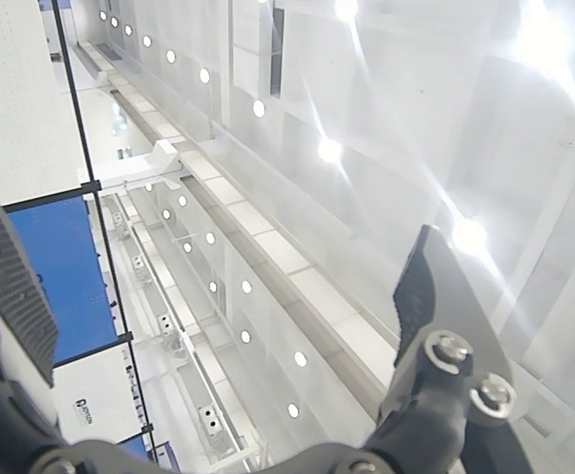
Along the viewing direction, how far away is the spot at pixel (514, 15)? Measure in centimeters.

356.2 centimeters

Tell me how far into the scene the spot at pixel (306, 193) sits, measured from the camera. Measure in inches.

242.2 inches

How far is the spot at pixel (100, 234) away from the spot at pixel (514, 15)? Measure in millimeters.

3738 millimeters

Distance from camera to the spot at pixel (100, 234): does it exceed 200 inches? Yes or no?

no

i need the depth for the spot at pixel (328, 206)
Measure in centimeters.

598.1 centimeters

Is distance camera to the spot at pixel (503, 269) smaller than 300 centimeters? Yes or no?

no

